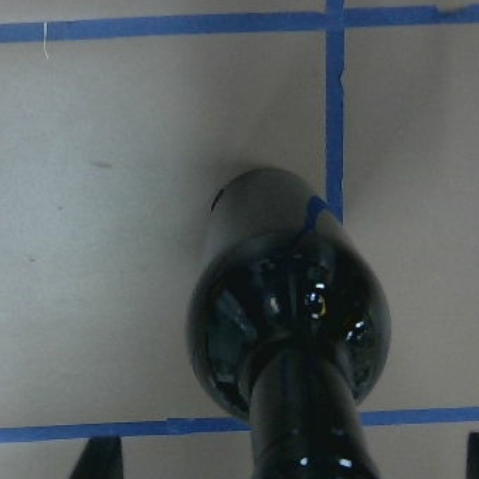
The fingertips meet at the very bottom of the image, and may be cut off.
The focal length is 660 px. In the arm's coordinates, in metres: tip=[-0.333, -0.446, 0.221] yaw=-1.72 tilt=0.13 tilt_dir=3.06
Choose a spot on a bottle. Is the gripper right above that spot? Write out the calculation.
Bottle: at (288, 325)
Going straight down, the gripper lands at: (291, 457)
Gap right in the image ≈ 0.003 m
Gap up in the image ≈ 0.016 m
Image right, in the arm's axes = (cos(yaw), sin(yaw)) = (cos(-1.72), sin(-1.72)) = (-0.149, -0.989)
Image up, in the arm's axes = (-sin(yaw), cos(yaw)) = (0.989, -0.149)
Move = gap right × image right + gap up × image up = 0.003 × (-0.149, -0.989) + 0.016 × (0.989, -0.149) = (0.015, -0.005) m
New position = tip + move = (-0.333, -0.446) + (0.015, -0.005) = (-0.318, -0.451) m
Length of the move = √(0.015² + (-0.005)²) = 0.016 m
Lined up (within 0.02 m)? 0.016 < 0.02, so yes
